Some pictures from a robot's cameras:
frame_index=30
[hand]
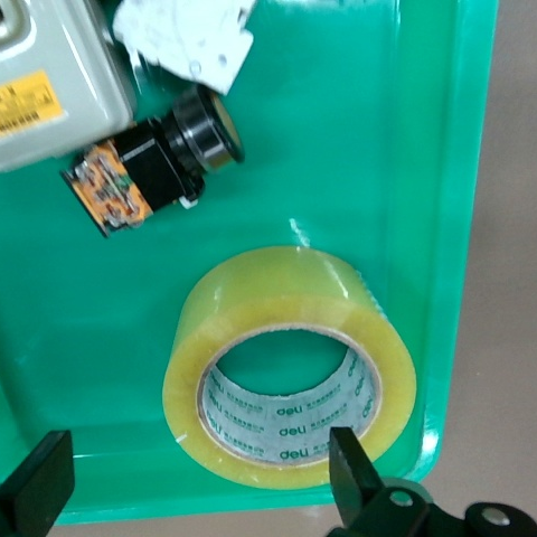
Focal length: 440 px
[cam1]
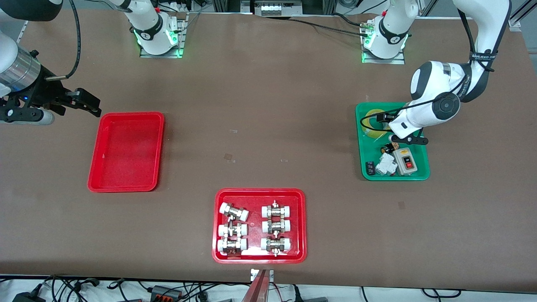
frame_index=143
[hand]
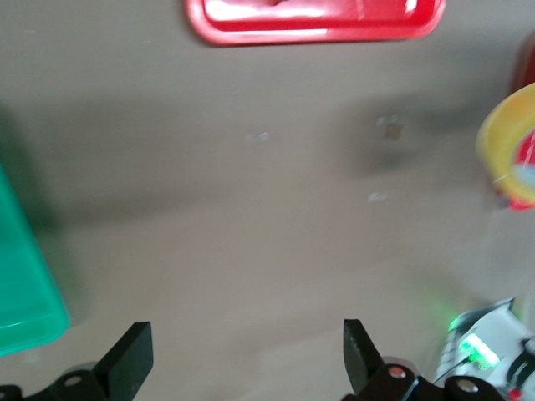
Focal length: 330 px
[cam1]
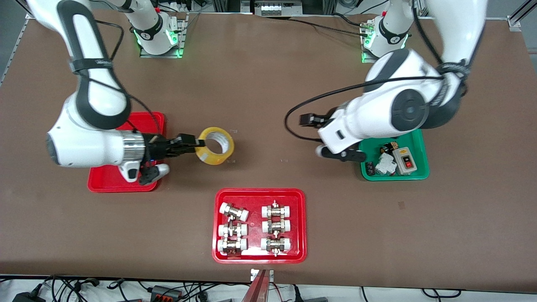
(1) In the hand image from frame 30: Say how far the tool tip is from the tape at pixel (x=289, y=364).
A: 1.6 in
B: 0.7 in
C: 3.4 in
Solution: C
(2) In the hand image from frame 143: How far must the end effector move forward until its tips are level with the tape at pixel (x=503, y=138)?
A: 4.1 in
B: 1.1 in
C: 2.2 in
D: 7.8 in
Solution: D
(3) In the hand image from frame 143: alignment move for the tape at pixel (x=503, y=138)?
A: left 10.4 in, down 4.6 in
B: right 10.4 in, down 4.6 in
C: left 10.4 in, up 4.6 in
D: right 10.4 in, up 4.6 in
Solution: D
